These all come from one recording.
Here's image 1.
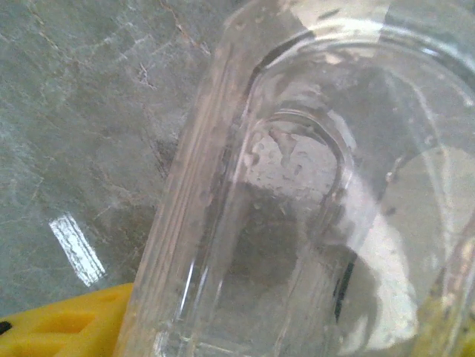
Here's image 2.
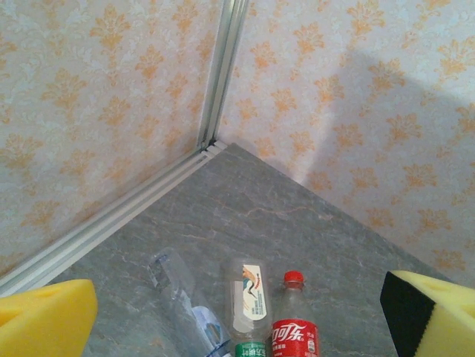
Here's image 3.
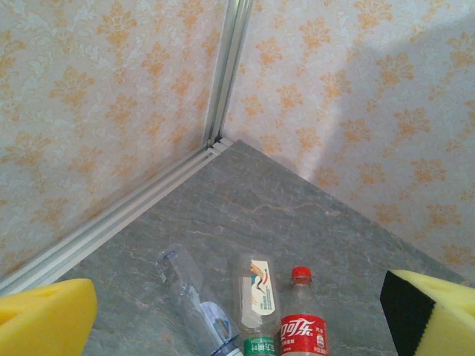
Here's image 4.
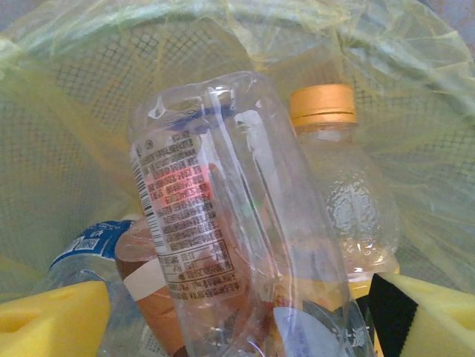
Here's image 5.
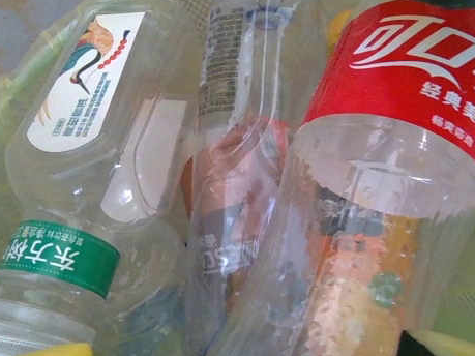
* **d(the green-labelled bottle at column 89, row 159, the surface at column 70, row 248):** 3.4 centimetres
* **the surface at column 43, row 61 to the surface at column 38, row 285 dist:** 11.8 centimetres
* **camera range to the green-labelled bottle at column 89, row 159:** 15.1 centimetres
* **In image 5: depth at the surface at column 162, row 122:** 16.6 centimetres
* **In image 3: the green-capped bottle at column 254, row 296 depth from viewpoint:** 39.1 centimetres
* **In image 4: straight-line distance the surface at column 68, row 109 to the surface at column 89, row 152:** 3.6 centimetres
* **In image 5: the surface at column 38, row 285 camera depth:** 13.1 centimetres
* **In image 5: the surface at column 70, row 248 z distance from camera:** 13.7 centimetres
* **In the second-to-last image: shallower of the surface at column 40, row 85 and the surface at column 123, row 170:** the surface at column 40, row 85
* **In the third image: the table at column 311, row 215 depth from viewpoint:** 59.4 centimetres
